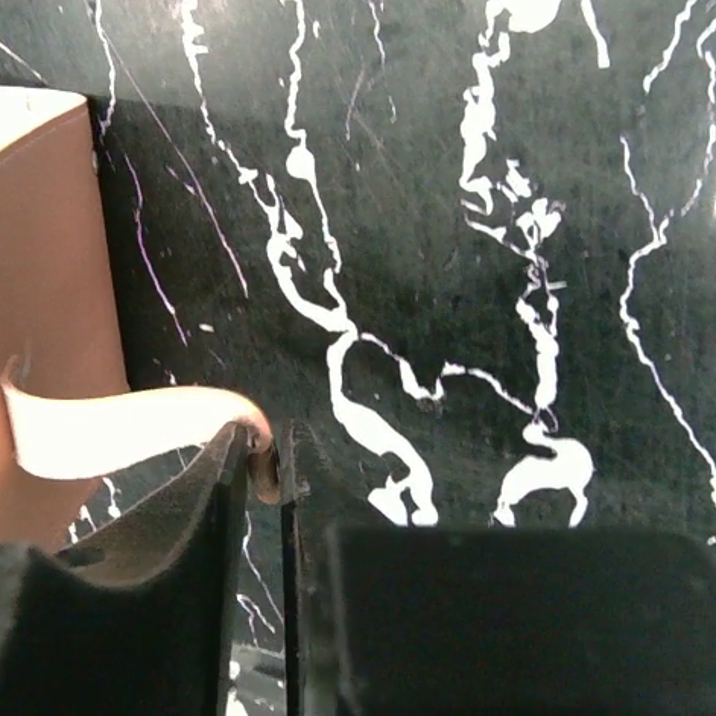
Figure out whether the card holder at (x=15, y=291) lies left or right of the hand.
Left
Tell me the along-axis distance from the gripper's tips to the card holder at (x=15, y=291).
~27mm
